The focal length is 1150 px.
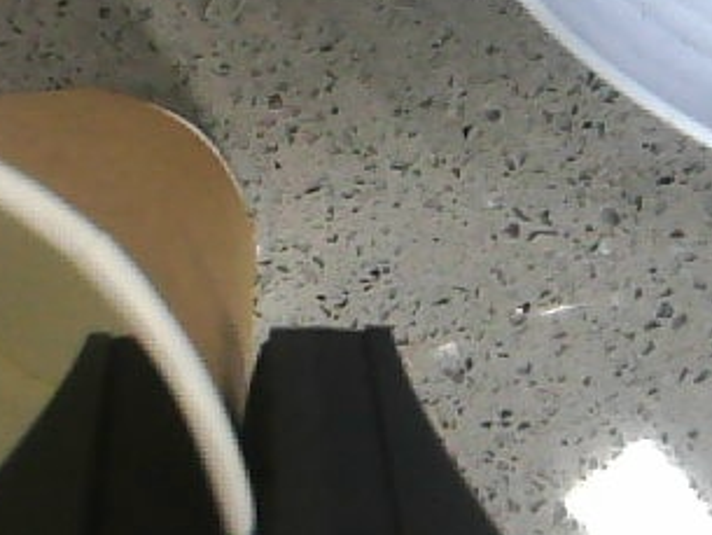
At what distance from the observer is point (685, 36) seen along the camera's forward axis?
199mm

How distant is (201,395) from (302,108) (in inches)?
5.87

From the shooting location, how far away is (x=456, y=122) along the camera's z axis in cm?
22.6

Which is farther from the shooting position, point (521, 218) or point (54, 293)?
point (521, 218)

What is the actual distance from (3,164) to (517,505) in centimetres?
17.2

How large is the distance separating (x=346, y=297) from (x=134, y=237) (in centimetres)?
13.9

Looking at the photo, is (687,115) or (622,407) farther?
(622,407)

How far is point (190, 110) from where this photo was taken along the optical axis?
8.94 inches

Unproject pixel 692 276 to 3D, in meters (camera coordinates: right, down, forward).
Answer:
(0.063, 0.001, 0.229)

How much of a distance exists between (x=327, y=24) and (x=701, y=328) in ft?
0.300

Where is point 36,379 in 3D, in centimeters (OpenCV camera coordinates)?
(-5.3, 1.9, 19.3)

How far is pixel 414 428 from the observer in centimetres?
9.6

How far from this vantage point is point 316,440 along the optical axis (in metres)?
0.093

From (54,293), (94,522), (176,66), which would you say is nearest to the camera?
(94,522)

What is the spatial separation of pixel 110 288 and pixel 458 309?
0.152m

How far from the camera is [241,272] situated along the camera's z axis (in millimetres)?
195

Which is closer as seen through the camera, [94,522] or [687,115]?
[94,522]

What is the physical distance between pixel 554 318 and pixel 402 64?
0.057m

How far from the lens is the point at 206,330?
3.73 inches

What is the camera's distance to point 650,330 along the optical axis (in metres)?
0.231

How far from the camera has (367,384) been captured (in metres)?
0.101

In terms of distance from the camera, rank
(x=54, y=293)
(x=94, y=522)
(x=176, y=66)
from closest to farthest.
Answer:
(x=94, y=522)
(x=54, y=293)
(x=176, y=66)

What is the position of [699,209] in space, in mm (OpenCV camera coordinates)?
(64, -12, 227)
